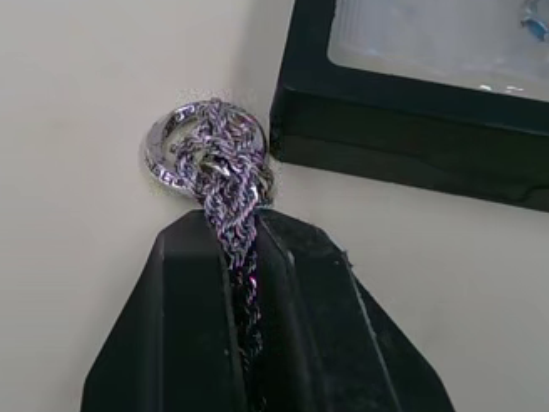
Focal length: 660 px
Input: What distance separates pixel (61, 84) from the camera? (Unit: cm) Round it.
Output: 11 cm
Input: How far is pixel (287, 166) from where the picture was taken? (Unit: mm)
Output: 111 mm
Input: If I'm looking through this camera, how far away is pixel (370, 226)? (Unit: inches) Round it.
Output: 4 in
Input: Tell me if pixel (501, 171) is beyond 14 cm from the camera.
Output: no
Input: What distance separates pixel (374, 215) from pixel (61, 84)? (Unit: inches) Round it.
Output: 2 in
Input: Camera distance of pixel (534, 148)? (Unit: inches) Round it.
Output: 4 in
